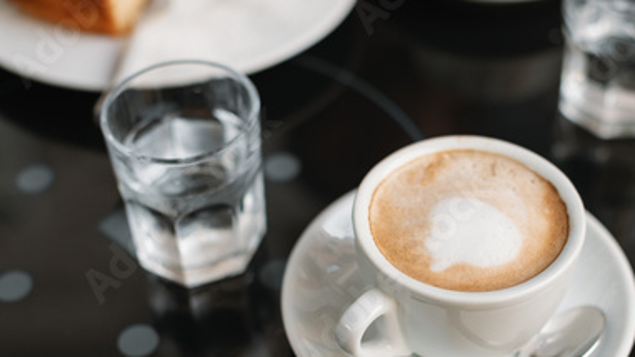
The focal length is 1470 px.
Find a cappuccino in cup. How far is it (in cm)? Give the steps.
Position in the image: (459, 252)
Edges: (352, 356), (552, 165)
Size in the image = sqrt((552 - 352)^2 + (356 - 165)^2) = 277 px
Real size: about 10.8 cm
Depth = focal length * real size / size in the image = 1470 * 10.8 / 277 = 57.3 cm
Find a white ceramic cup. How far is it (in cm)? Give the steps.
Position in the image: (442, 309)
Edges: (342, 349), (579, 199)
Size in the image = sqrt((579 - 342)^2 + (349 - 199)^2) = 280 px
Real size: about 10.8 cm
Depth = focal length * real size / size in the image = 1470 * 10.8 / 280 = 56.7 cm
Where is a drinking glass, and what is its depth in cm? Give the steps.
Position in the image: (189, 167)
Edges: (172, 62), (205, 282)
Size in the image = sqrt((205 - 172)^2 + (282 - 62)^2) = 222 px
Real size: about 9.7 cm
Depth = focal length * real size / size in the image = 1470 * 9.7 / 222 = 64.2 cm
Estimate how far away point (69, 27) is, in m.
0.737
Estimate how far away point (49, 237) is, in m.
0.658
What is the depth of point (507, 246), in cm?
57.6
